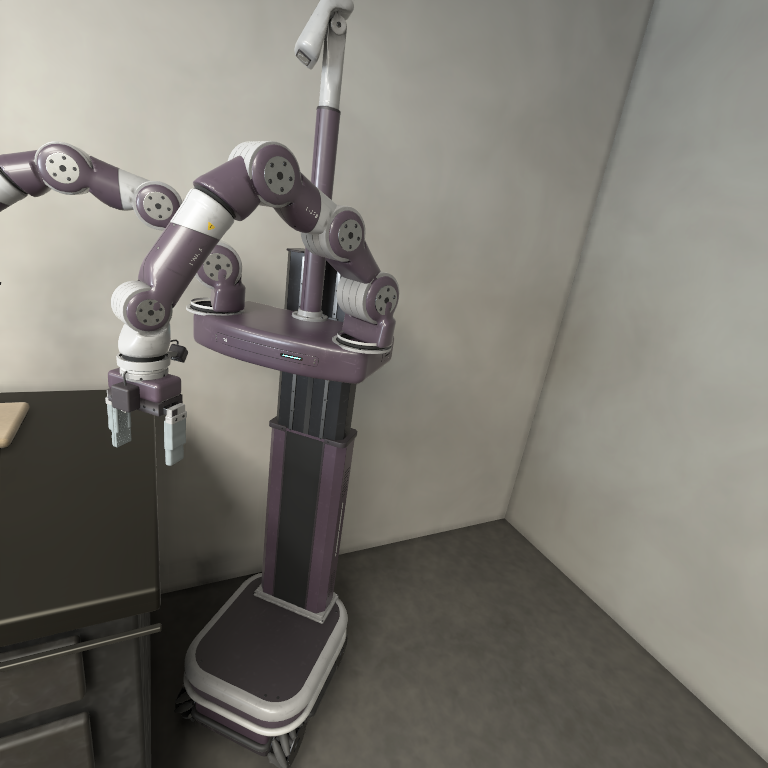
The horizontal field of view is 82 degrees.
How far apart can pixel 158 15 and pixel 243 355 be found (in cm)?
93.1

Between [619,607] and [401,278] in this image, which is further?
[619,607]

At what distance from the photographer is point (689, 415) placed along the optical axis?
65.81 inches

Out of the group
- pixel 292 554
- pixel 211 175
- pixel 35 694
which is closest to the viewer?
pixel 211 175

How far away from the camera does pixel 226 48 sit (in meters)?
1.21

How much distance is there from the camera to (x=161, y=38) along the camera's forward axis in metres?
1.14

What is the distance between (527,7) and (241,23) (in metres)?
1.00

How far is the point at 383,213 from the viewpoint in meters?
1.58

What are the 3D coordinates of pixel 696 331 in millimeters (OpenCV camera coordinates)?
(1163, -195, 1642)

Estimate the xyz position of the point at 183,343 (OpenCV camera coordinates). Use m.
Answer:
(-0.654, -0.132, 1.440)

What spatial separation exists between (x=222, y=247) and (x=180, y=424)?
0.47 meters

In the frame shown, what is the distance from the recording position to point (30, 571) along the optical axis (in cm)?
70.0

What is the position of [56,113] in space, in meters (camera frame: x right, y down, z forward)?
(-0.821, -0.678, 1.106)

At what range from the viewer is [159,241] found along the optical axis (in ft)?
2.00

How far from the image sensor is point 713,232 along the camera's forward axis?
1584 millimetres

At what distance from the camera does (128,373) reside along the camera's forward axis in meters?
0.63

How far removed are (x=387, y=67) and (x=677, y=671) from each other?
96.37 inches

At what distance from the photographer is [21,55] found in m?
1.04

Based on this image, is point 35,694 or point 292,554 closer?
point 35,694

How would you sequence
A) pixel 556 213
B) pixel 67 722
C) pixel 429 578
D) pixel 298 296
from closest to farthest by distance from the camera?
pixel 67 722 → pixel 298 296 → pixel 556 213 → pixel 429 578

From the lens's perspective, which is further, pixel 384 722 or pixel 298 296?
pixel 384 722

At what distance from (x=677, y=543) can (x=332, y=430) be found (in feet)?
4.80

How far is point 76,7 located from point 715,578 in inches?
101.66
